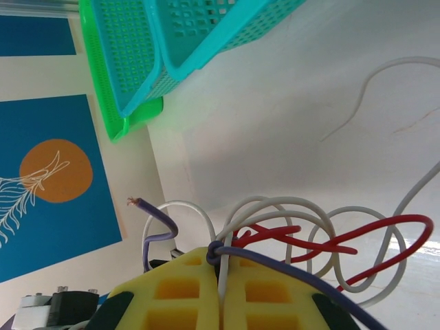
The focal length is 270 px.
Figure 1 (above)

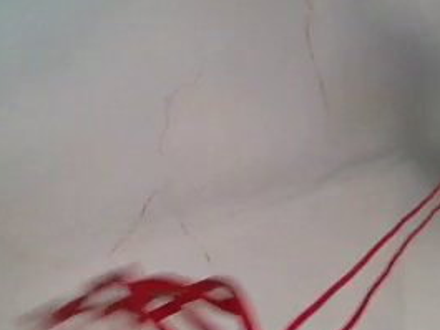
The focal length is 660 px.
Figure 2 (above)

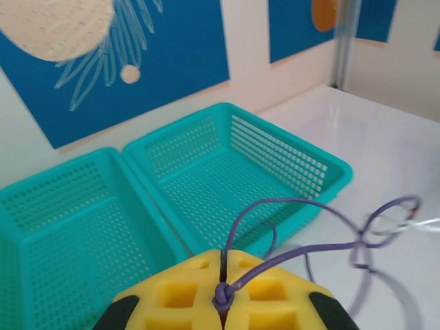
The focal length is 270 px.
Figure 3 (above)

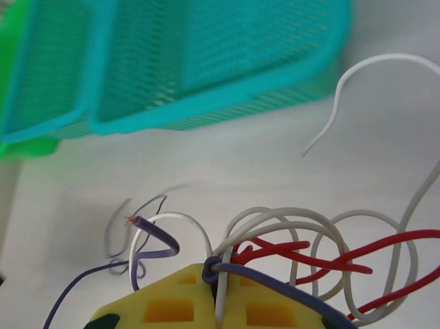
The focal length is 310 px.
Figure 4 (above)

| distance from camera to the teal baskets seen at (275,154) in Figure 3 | 51.7 centimeters |
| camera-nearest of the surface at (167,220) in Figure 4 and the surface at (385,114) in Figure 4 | The surface at (385,114) in Figure 4 |
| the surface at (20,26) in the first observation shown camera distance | 66.5 centimeters |
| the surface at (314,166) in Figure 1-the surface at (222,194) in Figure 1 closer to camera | The surface at (314,166) in Figure 1 |
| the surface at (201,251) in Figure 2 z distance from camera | 27.9 centimeters |
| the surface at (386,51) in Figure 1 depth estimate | 19.8 centimeters |
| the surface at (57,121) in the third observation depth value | 49.8 centimeters |
